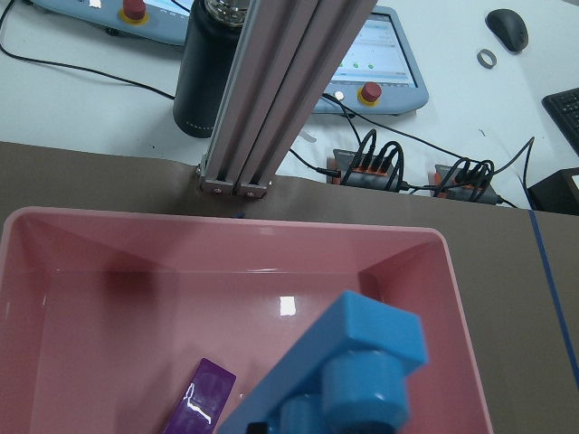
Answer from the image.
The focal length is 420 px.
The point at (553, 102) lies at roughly 84.6 cm from the camera.
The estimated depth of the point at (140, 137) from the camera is 53.7 cm.
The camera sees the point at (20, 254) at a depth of 26.9 cm.
